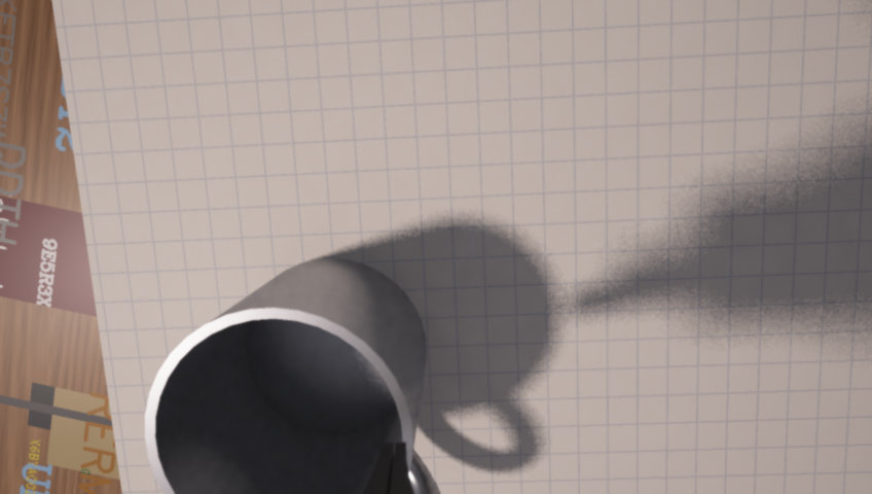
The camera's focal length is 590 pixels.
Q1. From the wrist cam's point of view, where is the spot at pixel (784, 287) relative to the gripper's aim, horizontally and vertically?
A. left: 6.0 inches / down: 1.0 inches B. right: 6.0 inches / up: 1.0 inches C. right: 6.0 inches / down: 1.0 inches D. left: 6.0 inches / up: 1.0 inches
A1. B. right: 6.0 inches / up: 1.0 inches

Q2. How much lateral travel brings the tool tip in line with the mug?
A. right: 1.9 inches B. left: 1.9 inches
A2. B. left: 1.9 inches

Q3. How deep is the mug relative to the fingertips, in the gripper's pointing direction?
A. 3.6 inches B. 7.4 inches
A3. A. 3.6 inches

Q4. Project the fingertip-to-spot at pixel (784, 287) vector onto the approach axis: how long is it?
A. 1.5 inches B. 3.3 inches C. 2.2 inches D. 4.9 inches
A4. B. 3.3 inches

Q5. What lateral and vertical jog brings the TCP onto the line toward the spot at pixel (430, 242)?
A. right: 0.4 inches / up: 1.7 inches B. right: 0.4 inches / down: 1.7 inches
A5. A. right: 0.4 inches / up: 1.7 inches

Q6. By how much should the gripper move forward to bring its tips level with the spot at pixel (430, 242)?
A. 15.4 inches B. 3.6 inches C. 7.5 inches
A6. B. 3.6 inches

